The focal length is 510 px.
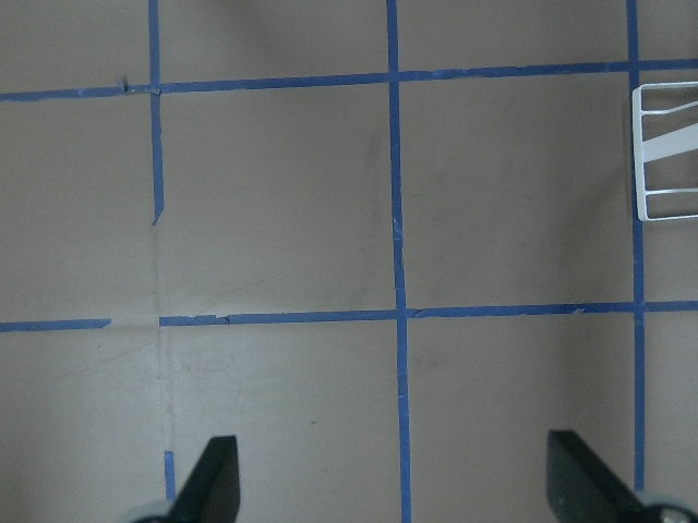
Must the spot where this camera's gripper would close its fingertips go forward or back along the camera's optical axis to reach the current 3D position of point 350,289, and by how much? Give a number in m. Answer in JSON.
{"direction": "forward", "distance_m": 0.355}

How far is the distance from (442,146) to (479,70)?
0.271ft

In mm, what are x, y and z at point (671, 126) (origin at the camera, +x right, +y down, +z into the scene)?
(313, -132, 494)

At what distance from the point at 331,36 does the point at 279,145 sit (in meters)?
0.119

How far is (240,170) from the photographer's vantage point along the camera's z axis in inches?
20.25

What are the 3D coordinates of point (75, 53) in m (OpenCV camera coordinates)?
(-0.281, -0.212, 0.515)

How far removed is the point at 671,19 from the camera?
1.613ft

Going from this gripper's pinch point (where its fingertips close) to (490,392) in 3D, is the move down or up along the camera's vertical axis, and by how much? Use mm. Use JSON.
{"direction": "down", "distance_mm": 75}

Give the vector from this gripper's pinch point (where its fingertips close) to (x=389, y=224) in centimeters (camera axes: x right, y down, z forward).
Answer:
(2.7, -9.5, 35.1)

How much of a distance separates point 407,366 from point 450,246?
0.425ft

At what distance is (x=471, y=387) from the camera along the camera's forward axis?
51.4 cm

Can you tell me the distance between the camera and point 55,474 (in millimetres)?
535

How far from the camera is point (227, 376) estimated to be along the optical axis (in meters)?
0.523

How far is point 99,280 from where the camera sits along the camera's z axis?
0.524m

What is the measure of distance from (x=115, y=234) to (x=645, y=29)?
567 mm

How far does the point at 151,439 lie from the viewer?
1.736 feet

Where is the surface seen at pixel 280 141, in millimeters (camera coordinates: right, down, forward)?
(-71, -122, 512)

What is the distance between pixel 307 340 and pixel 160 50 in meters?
0.329

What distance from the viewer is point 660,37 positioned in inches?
19.40

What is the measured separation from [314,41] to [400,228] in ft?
0.673

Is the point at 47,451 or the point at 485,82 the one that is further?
the point at 47,451

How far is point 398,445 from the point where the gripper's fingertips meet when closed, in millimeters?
384

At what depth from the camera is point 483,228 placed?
507mm
